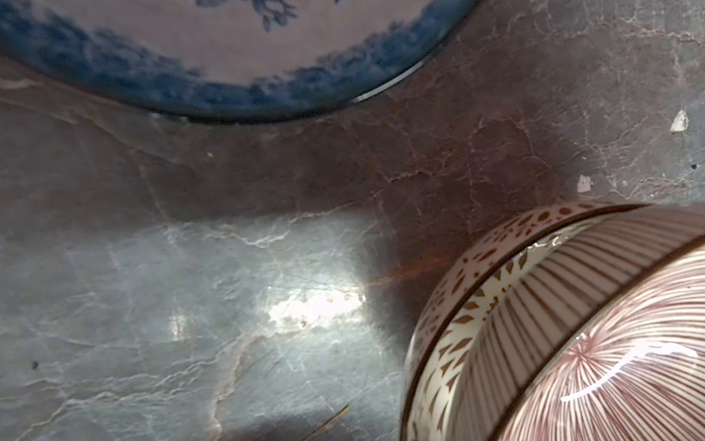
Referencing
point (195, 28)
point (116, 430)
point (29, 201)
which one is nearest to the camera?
point (195, 28)

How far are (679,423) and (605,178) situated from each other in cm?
8.6

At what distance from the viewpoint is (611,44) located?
0.14 meters

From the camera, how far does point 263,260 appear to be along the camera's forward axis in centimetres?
15.4

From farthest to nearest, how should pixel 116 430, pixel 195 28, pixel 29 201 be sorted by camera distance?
pixel 116 430, pixel 29 201, pixel 195 28

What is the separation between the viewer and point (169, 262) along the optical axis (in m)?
0.15

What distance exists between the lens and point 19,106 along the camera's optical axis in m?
0.14

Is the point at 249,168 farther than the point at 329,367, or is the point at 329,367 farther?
the point at 329,367

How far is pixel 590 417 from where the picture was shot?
0.430 ft

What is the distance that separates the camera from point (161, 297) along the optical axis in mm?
155

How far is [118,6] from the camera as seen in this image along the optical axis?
10.5cm

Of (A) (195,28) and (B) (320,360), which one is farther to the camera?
(B) (320,360)

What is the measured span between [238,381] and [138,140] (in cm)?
8.0

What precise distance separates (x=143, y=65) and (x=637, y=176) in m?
0.17

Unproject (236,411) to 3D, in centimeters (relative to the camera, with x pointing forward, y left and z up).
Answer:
(16.9, 3.9, -6.3)

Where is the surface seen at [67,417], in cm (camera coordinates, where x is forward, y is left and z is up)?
(16.3, 8.6, -5.9)

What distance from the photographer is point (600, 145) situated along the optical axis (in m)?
0.15

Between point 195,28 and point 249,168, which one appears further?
point 249,168

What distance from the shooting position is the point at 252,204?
0.488 ft

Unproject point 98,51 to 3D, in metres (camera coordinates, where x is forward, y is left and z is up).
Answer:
(0.089, 0.042, 0.028)

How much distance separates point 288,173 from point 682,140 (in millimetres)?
156

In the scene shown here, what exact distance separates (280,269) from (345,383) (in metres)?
0.05

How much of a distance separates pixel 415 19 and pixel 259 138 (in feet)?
0.22
